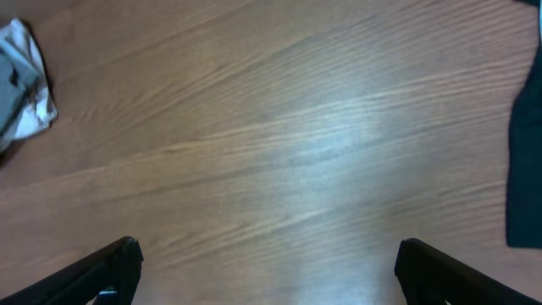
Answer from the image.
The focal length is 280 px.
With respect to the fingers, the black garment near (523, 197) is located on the right.
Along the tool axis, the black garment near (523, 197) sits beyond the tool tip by 22.9 centimetres.
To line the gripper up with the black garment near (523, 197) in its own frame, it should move 33.2 centimetres to the right and 13.2 centimetres down.
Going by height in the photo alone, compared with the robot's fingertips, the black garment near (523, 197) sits higher.
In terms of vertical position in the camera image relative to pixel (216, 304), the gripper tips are further up.
